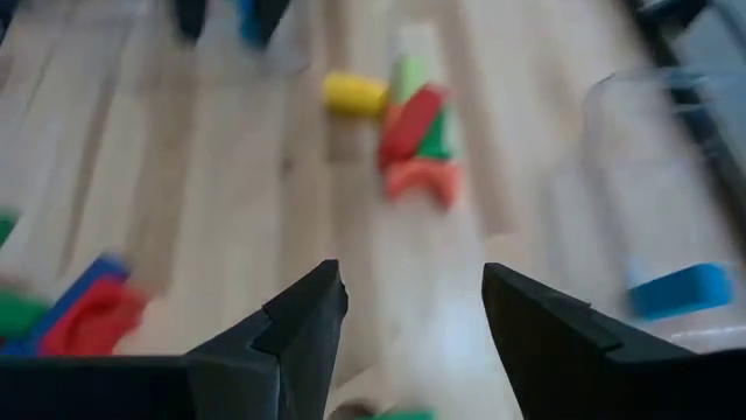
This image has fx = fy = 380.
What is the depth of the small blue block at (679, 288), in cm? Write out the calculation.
Physical size ≈ 2.9 cm
Edge pixels: (676, 272), (685, 312)
Size in the image = √((685 − 676)² + (312 − 272)²) = 41 px
Distance from the camera = focal length × physical size ÷ size in the image = 380 × 2.9 ÷ 41 = 26.9 cm
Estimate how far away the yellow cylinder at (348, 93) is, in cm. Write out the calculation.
Physical size ≈ 6.0 cm
Edge pixels: (324, 89), (385, 100)
Size in the image = √((385 − 324)² + (100 − 89)²) = 62 px
Distance from the camera = focal length × physical size ÷ size in the image = 380 × 6.0 ÷ 62 = 36.8 cm
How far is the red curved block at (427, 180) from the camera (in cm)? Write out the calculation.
Physical size ≈ 6.1 cm
Edge pixels: (386, 174), (458, 186)
Size in the image = √((458 − 386)² + (186 − 174)²) = 73 px
Distance from the camera = focal length × physical size ÷ size in the image = 380 × 6.1 ÷ 73 = 31.8 cm
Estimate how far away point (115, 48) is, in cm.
42.1
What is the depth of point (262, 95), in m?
0.393
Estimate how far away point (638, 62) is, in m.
0.409
